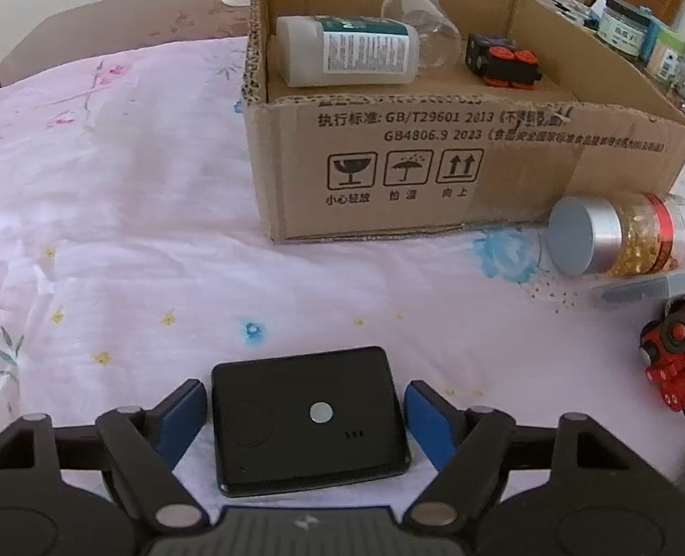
1. What distance is the spot at pixel (39, 281) from the camera at in cm? No need to be exact.
approximately 17 centimetres
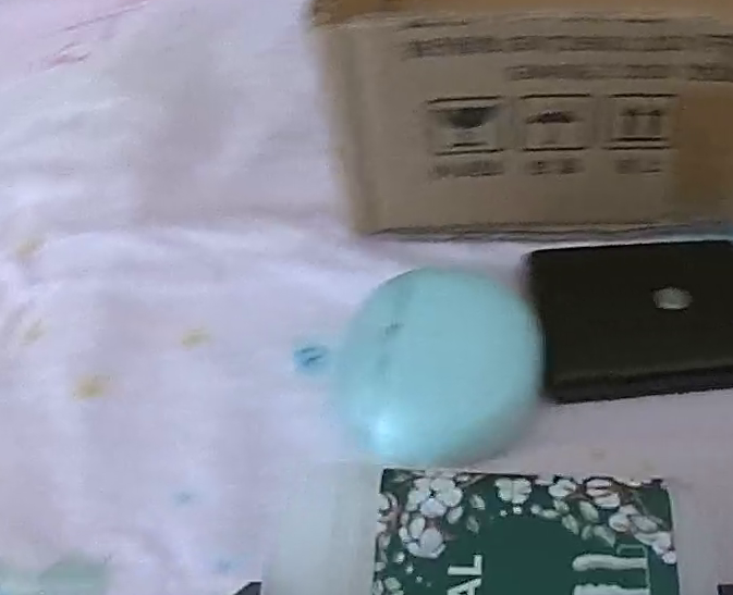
2. What distance is the spot at pixel (505, 384) from the camera at in cm? No need to be exact.
approximately 19 centimetres
